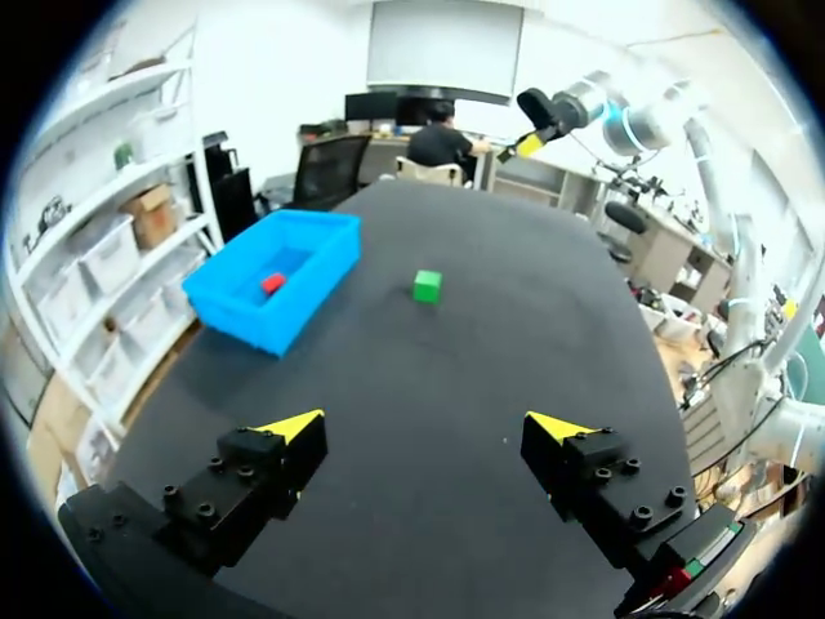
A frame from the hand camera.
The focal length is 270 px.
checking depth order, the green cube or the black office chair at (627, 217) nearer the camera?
In the depth comparison of the green cube and the black office chair at (627, 217), the closer one is the green cube.

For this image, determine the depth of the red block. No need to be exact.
Seen from the camera, the red block lies at a depth of 312 mm.

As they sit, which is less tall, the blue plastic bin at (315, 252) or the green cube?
Of the blue plastic bin at (315, 252) and the green cube, the green cube is less tall.

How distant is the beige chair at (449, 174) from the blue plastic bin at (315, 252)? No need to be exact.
The estimated distance from the beige chair at (449, 174) to the blue plastic bin at (315, 252) is 1494 mm.

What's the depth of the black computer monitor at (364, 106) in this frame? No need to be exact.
The black computer monitor at (364, 106) lies at roughly 2334 mm from the camera.

